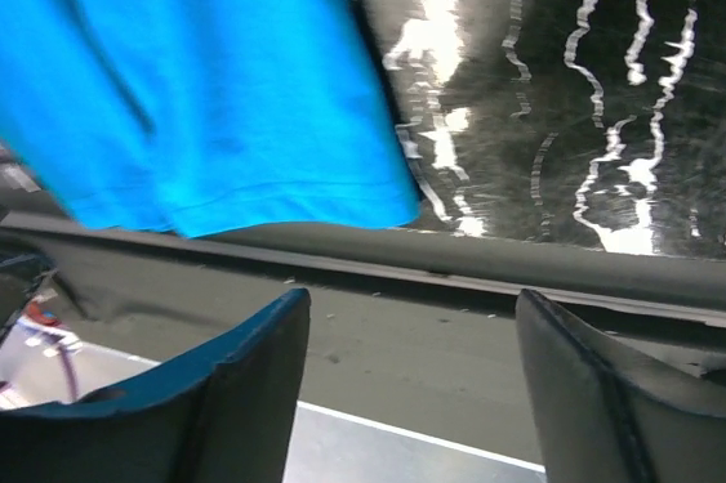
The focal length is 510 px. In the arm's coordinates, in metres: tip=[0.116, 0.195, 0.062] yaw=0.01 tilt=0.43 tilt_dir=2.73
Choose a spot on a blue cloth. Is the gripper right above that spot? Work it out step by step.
Blue cloth: pixel (190, 90)
Where the gripper would land: (470, 200)
Error right in the image ≈ -0.106 m
Error up in the image ≈ 0.033 m
Image right, in the arm's axes = (cos(yaw), sin(yaw)) = (cos(0.01), sin(0.01)) = (1.000, 0.010)
Image up, in the arm's axes = (-sin(yaw), cos(yaw)) = (-0.010, 1.000)
Move = error right · image right + error up · image up = -0.106 · (1.000, 0.010) + 0.033 · (-0.010, 1.000) = (-0.106, 0.032) m
Goal = tip + move = (0.116, 0.195) + (-0.106, 0.032) = (0.010, 0.227) m
Length of the move = √((-0.106)² + 0.032²) = 0.111 m
Lined up (within 0.02 m)? 0.111 ≥ 0.02, so no
